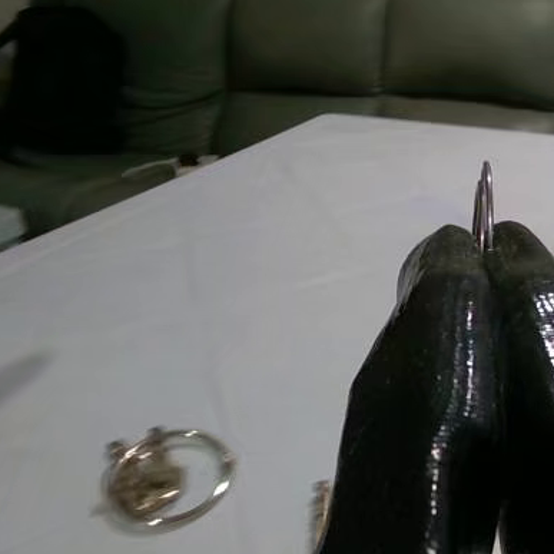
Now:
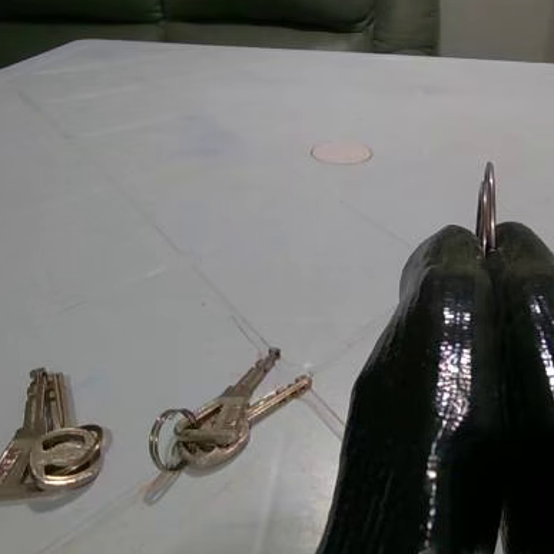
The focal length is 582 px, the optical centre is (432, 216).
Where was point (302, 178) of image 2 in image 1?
out of view
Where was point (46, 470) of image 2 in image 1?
out of view
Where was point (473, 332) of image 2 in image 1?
on the gripper
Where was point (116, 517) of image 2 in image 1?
out of view
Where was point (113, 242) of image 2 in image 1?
[378, 333]
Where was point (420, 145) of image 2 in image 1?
out of view
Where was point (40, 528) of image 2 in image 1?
out of view
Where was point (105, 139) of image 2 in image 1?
[356, 216]
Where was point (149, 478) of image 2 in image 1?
out of view
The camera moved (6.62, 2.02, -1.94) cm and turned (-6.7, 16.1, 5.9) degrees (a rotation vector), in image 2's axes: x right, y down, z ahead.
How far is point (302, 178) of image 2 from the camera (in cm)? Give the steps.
Match in image 1: out of view, so can't triangulate
Depth ≈ 42.5 cm
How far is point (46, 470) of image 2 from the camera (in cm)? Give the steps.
Match in image 1: out of view, so can't triangulate
Depth ≈ 19.2 cm
